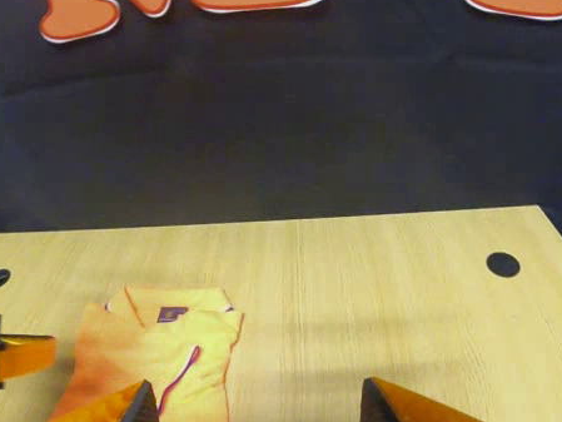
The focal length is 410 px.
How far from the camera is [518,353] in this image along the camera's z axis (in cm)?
39.0

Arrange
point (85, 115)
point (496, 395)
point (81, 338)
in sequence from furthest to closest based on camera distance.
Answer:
1. point (85, 115)
2. point (81, 338)
3. point (496, 395)

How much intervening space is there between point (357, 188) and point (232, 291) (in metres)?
0.26

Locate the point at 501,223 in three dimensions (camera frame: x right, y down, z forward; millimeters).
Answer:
(367, 20, 598)

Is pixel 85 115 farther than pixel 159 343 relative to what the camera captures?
Yes

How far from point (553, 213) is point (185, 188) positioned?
0.65m

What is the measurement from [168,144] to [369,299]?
0.37 metres

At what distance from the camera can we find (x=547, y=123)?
0.47 m

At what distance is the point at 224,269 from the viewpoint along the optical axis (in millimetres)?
584

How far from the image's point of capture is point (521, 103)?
1.498ft

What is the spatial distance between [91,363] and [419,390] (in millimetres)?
388

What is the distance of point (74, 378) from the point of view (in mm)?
405

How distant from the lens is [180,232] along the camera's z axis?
67.6 cm

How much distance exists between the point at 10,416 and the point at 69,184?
1.427ft

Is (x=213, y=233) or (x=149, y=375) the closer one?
(x=149, y=375)

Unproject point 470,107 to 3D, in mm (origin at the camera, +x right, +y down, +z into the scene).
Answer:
(252, -156, 477)

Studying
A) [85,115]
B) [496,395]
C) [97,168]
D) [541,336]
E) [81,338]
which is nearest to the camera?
[496,395]

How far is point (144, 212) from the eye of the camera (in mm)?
668

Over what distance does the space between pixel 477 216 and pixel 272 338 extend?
1.353 ft

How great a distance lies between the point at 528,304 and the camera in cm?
44.9

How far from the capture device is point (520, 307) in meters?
0.45

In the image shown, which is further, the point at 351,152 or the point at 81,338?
the point at 351,152

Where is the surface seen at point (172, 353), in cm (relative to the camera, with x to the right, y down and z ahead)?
(-12.8, 19.4, 44.1)
